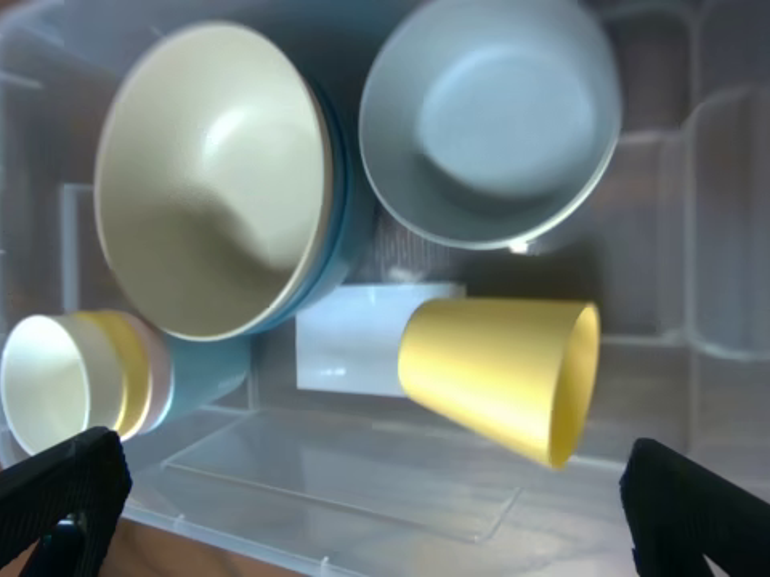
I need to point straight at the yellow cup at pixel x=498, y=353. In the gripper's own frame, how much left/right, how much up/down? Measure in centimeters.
Move 5.7 centimeters to the right and 5.2 centimeters down.

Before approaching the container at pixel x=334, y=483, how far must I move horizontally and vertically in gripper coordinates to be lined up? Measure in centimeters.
The sideways and vertical offset from the gripper's axis to the container at pixel x=334, y=483 is 2.5 centimeters to the left and 20.7 centimeters down.

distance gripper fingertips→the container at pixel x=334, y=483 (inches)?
11.4 inches.

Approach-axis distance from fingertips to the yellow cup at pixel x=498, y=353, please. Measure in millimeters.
Around 127 millimeters to go.

